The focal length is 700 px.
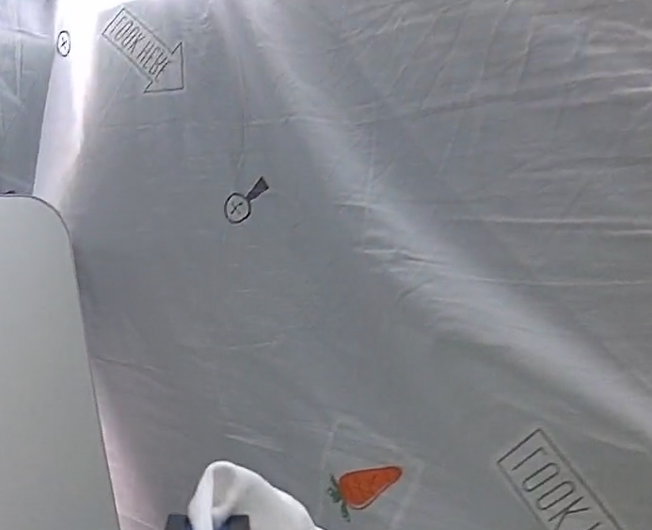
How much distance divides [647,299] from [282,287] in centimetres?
28.0

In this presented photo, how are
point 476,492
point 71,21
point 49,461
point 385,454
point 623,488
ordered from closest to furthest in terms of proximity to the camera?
point 623,488 → point 476,492 → point 385,454 → point 49,461 → point 71,21

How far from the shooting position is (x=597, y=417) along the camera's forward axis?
379 mm

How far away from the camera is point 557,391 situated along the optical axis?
0.395 metres

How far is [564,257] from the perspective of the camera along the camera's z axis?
0.412m

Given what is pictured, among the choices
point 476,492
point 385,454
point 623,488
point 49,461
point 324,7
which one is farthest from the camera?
point 49,461

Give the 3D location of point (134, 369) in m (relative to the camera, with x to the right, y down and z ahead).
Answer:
(-0.185, 0.100, 0.657)

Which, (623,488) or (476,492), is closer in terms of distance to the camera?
(623,488)

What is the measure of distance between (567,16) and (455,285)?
0.626ft

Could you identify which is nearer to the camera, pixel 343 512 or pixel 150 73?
pixel 343 512

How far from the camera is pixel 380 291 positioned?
484 millimetres

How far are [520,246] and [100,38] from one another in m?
0.513

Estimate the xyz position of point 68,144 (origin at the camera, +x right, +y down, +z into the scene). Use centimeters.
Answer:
(-26.7, -13.2, 70.1)

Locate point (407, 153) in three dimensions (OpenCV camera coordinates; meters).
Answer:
(0.058, -0.077, 0.484)

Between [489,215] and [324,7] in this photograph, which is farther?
[324,7]

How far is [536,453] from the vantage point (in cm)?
40.0

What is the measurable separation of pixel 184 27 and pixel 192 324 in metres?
0.283

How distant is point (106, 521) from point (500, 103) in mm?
523

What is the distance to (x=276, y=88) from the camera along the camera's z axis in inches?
22.20

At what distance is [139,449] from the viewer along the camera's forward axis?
2.137 feet

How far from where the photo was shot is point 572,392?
0.390 metres

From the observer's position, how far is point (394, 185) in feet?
1.598

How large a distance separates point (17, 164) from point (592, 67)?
1.728 ft
